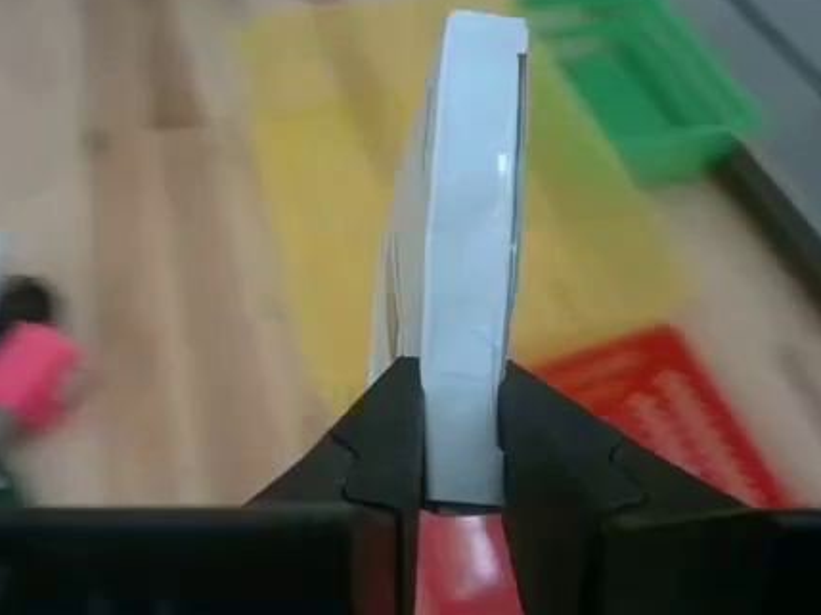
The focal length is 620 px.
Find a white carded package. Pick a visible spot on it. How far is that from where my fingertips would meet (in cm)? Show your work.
Where the fingertips would meet: pixel (457, 382), depth ≈ 10.9 cm
White carded package: pixel (446, 269), depth ≈ 10.0 cm
Ahead = object depth - fingertip depth = 10.0 - 10.9 = -0.9 cm
Right of the fingertips ≈ -0.3 cm
Down from the fingertips ≈ -2.0 cm
Distance = sqrt(ahead^2 + right^2 + down^2) = sqrt((-0.9)^2 + (-0.3)^2 + (-2.0)^2) = 2.2 cm
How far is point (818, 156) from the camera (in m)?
1.646
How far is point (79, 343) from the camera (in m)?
0.331
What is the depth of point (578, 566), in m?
0.065
